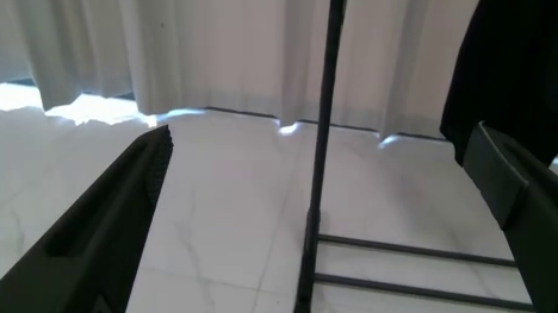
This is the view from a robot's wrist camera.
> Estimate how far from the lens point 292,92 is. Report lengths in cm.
154.0 centimetres, roughly.
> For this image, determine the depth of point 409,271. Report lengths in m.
About 1.018 metres from the camera.
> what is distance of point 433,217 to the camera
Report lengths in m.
It's roughly 1.204 metres from the lens.
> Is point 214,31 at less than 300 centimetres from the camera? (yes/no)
yes
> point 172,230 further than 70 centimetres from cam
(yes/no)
yes
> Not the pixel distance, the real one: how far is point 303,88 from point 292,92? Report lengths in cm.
About 5.0 centimetres apart.
